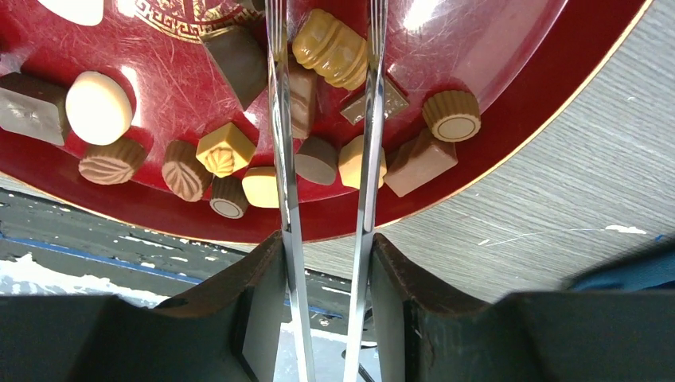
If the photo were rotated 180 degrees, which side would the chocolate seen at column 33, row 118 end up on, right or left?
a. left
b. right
b
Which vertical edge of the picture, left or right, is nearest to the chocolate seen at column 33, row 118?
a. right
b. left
b
